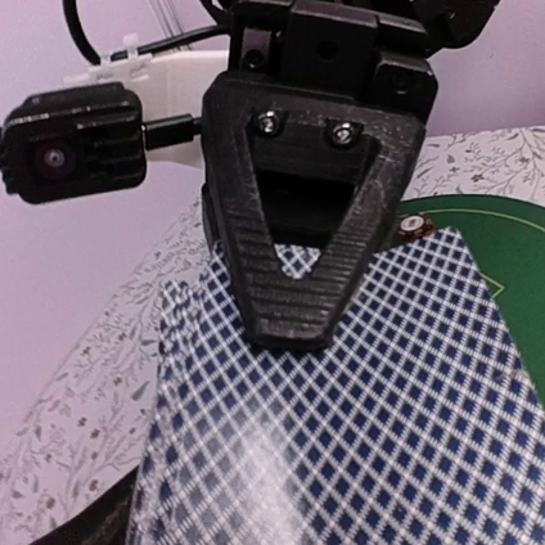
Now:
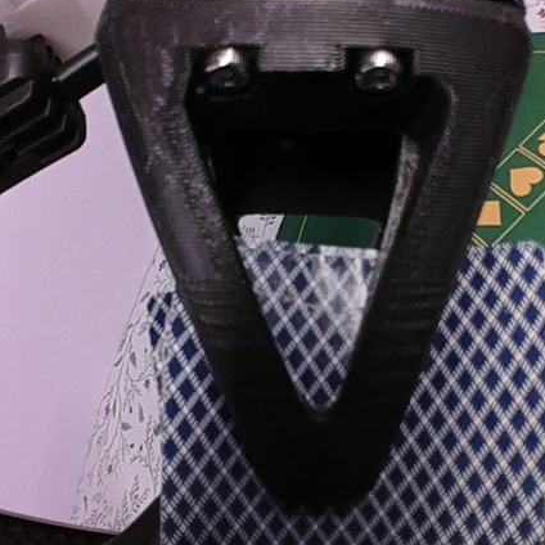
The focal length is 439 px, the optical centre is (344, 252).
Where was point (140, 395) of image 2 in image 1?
[39, 467]
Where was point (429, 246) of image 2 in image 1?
[369, 215]
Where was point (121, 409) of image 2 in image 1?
[15, 477]
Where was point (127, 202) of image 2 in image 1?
[67, 282]
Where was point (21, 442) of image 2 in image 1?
out of view
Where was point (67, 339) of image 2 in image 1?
out of view
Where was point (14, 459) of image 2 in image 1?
out of view
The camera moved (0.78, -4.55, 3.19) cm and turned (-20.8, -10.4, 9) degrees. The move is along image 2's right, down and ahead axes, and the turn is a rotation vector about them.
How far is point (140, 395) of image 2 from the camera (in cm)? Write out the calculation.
In image 1: (39, 467)
Lens distortion: too large to triangulate
Estimated depth ≈ 52.2 cm
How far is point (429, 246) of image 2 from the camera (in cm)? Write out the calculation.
In image 1: (369, 215)
Lens distortion: small
With the camera's turn undone = (369, 215) rotated by (20.8, 10.4, -9) degrees = (438, 27)
Parallax in y = 27 - 246 = -219 px
Pixels from centre = 27 - 252 = -225 px
Depth = (focal length * move down - pixels from centre * move ahead) / parallax = (439 * (-4.55) - (-225) * 3.19) / (-219) = (-1997.45 - (-717.75)) / (-219) = -1279.7 / (-219) = 5.8 cm
